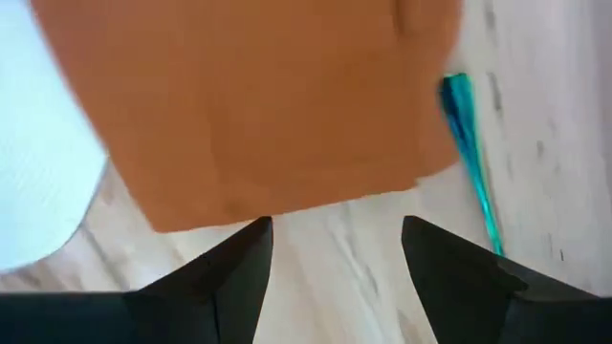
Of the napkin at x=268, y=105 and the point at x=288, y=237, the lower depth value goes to the napkin at x=268, y=105.
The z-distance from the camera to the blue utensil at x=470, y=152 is 17.6 cm.
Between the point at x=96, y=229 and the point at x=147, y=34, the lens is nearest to the point at x=147, y=34.
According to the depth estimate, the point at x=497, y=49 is 16.0 cm from the camera.
